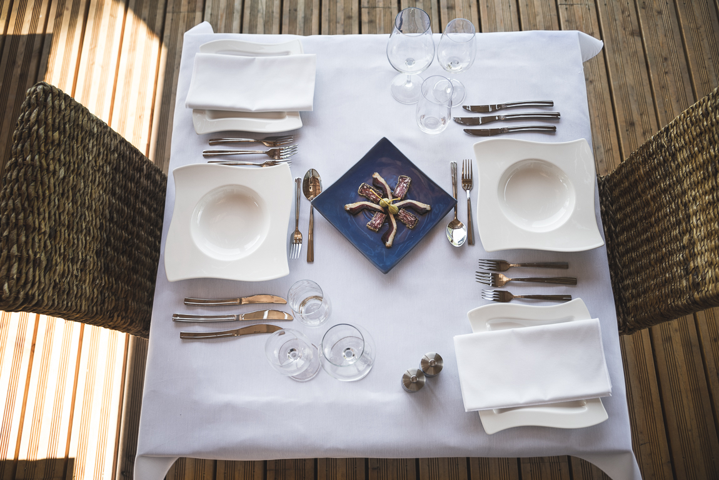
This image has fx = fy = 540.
In this image, the depth of the fork near (504,279) is roughly 105.0 centimetres.
The estimated depth of the blue square plate near (358,222) from the camera is 107.7 centimetres.
From where the picture was taken, the white ceramic dish near (536,412) is about 95.9 centimetres away.
The blue square plate near (358,222) and the white ceramic dish near (536,412) sit about 48.0 centimetres from each other.
Relative to the camera, the folded white napkin near (532,365) sits at a depth of 97.2 centimetres.
